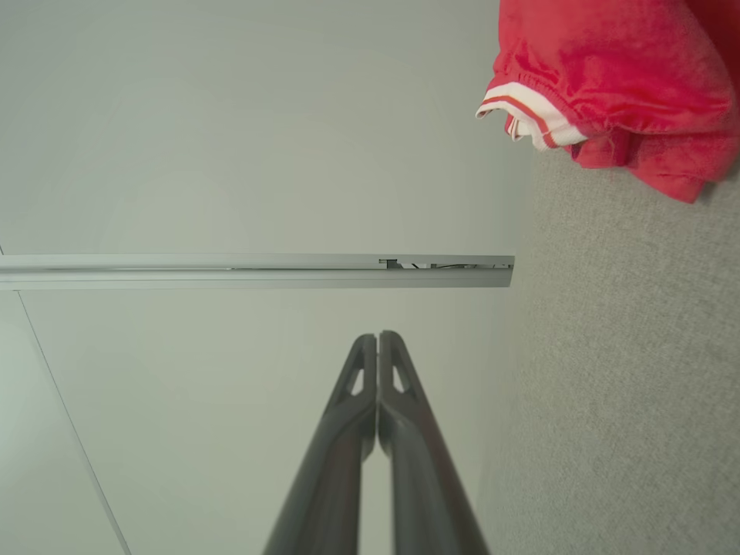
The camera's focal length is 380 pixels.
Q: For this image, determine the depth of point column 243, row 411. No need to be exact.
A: 88 cm.
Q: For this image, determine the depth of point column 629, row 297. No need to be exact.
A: 20 cm.
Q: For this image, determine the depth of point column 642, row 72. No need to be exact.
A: 15 cm.
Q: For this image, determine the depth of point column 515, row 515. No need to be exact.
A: 34 cm.
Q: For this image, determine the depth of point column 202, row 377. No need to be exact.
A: 85 cm.
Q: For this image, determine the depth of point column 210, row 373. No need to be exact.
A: 85 cm.
